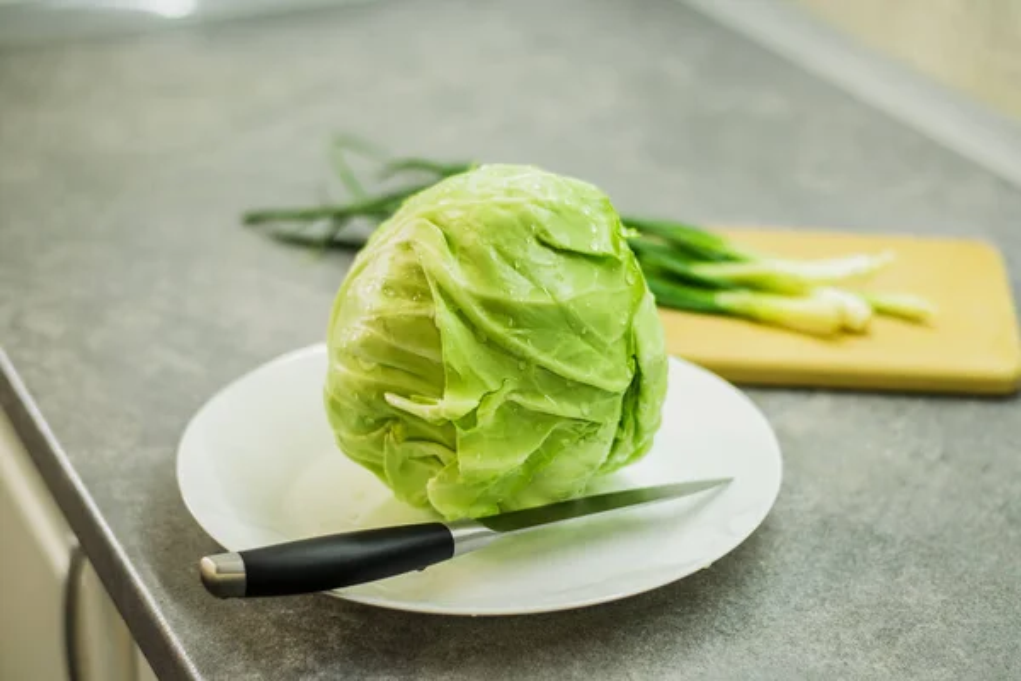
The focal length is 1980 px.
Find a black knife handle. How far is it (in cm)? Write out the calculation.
Position in the image: (344, 559)
Endpoints: (245, 576), (453, 540)
Span in pixels = √((453 − 245)² + (576 − 540)²) = 211 px
True span ≈ 8.4 cm
Distance = focal length × true span / span in pixels = 1980 × 8.4 / 211 = 78.8 cm
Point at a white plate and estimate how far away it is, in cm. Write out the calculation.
Position in the image: (540, 571)
Endpoints: (177, 474), (764, 515)
Span in pixels = √((764 − 177)² + (515 − 474)²) = 588 px
True span ≈ 26.2 cm
Distance = focal length × true span / span in pixels = 1980 × 26.2 / 588 = 88.2 cm
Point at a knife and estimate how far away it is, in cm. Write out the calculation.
Position in the image: (404, 545)
Endpoints: (205, 586), (730, 479)
Span in pixels = √((730 − 205)² + (586 − 479)²) = 536 px
True span ≈ 21.4 cm
Distance = focal length × true span / span in pixels = 1980 × 21.4 / 536 = 79.1 cm
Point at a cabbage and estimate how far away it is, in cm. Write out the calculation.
Position in the image: (496, 346)
Endpoints: (404, 499), (591, 186)
Span in pixels = √((591 − 404)² + (499 − 186)²) = 365 px
True span ≈ 15.2 cm
Distance = focal length × true span / span in pixels = 1980 × 15.2 / 365 = 82.5 cm
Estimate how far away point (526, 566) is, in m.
0.838
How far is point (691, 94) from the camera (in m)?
1.517
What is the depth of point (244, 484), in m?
0.884
